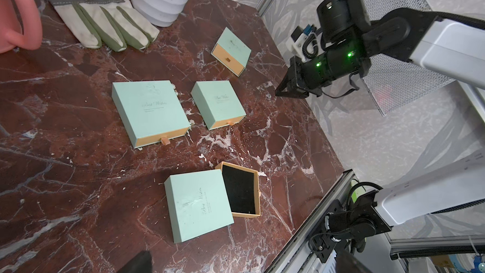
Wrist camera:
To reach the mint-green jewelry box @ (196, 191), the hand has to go left.
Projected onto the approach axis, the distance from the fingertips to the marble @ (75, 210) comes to 116 millimeters.
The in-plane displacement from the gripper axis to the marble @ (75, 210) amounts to 212 millimeters left and 75 millimeters down.
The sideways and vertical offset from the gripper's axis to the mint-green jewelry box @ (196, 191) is 75 millimeters left and 93 millimeters down.
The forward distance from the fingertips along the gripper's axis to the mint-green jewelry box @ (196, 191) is 177 millimeters.
